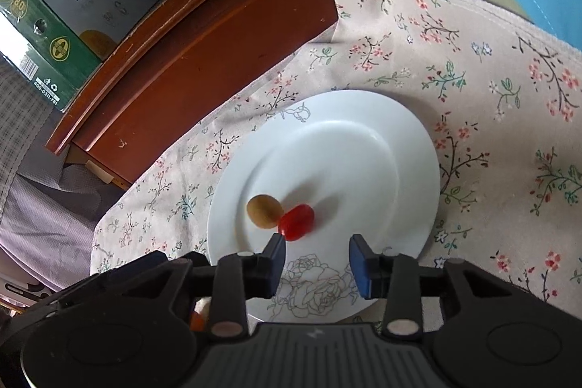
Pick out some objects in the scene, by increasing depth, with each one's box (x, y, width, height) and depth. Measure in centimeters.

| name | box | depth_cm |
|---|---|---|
| red cherry tomato | [278, 204, 37, 38] | 21.7 |
| brown round fruit | [246, 195, 38, 34] | 22.7 |
| white plate | [208, 90, 232, 233] | 22.8 |

